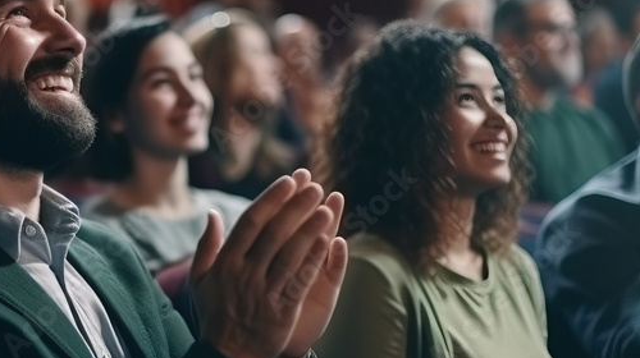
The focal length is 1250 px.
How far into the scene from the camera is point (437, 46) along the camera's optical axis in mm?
1981

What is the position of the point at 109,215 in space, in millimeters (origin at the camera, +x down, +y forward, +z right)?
(85, 2900, -493)

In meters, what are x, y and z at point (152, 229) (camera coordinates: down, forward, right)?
(0.12, 2.85, -0.38)

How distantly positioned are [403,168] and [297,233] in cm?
76

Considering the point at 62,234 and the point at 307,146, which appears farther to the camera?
the point at 307,146

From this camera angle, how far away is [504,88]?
81.1 inches

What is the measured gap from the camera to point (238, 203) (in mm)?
3116

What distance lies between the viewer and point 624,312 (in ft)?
6.84

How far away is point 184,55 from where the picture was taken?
2892mm

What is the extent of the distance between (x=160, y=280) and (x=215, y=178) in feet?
5.26

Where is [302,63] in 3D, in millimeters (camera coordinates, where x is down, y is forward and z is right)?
(-474, 5145, -72)

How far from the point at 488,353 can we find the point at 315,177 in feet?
1.44

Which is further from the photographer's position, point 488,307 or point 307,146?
point 307,146

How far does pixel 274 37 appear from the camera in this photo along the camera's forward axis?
536 cm

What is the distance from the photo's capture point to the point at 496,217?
6.71 ft

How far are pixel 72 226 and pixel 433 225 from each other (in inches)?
26.3

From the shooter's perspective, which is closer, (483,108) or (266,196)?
(266,196)

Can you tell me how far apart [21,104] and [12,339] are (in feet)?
0.85

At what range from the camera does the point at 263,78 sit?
3.53 m

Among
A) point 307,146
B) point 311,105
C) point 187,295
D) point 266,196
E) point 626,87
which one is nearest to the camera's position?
point 266,196

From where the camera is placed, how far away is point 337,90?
209 cm

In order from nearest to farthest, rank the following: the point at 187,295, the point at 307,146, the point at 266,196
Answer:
the point at 266,196, the point at 187,295, the point at 307,146

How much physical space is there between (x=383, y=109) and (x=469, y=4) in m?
2.45
